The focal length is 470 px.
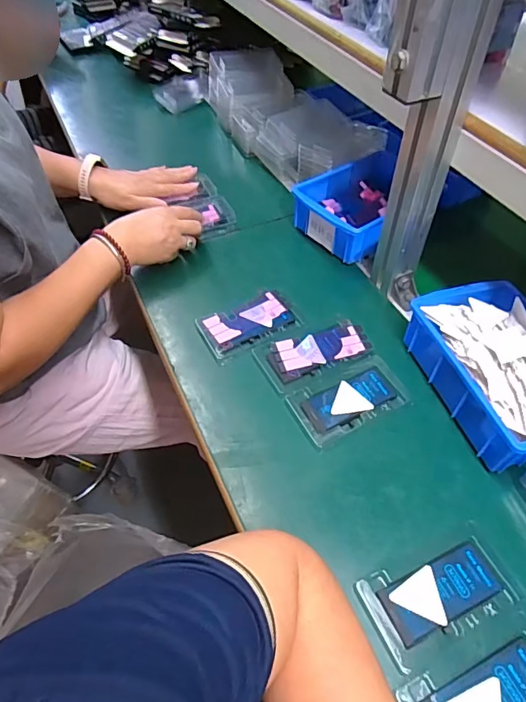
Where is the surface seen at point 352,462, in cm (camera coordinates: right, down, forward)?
(9.2, 11.3, 47.7)

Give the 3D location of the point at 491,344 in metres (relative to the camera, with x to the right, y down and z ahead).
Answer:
(0.237, -0.007, 0.487)

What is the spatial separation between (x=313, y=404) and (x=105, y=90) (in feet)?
4.000

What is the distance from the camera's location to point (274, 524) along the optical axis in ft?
1.448

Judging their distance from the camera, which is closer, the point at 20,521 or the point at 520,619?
the point at 520,619

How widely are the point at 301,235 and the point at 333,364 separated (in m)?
0.247

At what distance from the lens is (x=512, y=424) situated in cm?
45.4

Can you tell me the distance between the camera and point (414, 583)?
1.307 feet

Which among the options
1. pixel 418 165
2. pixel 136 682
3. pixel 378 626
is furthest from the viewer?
pixel 418 165

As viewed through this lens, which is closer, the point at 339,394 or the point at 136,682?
the point at 136,682

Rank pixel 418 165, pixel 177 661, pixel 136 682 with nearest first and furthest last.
1. pixel 136 682
2. pixel 177 661
3. pixel 418 165

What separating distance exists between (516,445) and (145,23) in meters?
1.144

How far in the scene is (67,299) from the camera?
0.555m

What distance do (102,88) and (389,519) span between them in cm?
136.5

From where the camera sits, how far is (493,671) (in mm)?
360

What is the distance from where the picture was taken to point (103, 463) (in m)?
1.125

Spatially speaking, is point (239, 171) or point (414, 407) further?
point (239, 171)

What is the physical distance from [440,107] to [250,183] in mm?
429

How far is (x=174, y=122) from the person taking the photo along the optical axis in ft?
3.171

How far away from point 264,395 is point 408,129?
320mm

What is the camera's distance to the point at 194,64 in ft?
3.325

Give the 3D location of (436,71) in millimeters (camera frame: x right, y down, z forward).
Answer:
(155, -248, 416)

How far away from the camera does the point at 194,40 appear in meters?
1.012
